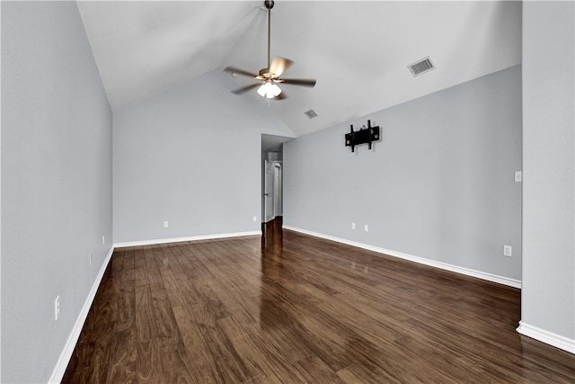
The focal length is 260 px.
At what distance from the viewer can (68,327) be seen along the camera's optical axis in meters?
1.72

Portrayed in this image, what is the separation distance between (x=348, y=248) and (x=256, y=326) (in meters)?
3.08

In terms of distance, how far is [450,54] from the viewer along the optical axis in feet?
10.2

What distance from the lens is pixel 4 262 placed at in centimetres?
92

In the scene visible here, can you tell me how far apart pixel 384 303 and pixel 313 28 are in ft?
11.5

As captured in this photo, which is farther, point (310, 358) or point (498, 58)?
point (498, 58)

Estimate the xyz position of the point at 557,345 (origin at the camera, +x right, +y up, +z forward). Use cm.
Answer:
(189, -107, 181)

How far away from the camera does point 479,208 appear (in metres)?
3.21

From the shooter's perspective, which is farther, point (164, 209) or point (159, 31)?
point (164, 209)

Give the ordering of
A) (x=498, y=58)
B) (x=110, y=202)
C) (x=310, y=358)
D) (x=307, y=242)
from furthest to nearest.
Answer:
1. (x=307, y=242)
2. (x=110, y=202)
3. (x=498, y=58)
4. (x=310, y=358)

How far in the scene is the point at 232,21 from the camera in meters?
3.56

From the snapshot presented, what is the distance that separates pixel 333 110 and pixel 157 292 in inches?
165

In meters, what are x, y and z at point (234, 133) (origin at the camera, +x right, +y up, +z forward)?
(-1.19, 1.33, 5.89)

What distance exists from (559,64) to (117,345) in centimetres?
368

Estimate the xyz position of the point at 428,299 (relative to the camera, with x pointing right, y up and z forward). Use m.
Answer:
(1.42, -1.08, 2.61)

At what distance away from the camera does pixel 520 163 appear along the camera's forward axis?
9.39 feet

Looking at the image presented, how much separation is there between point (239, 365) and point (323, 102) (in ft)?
14.7

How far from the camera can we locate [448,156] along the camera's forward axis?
11.6ft

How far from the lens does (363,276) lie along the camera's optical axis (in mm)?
3260

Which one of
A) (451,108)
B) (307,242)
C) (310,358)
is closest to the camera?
(310,358)

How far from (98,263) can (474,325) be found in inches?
151

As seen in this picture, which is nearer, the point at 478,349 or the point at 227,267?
the point at 478,349

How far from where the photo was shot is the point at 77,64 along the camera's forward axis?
6.72ft
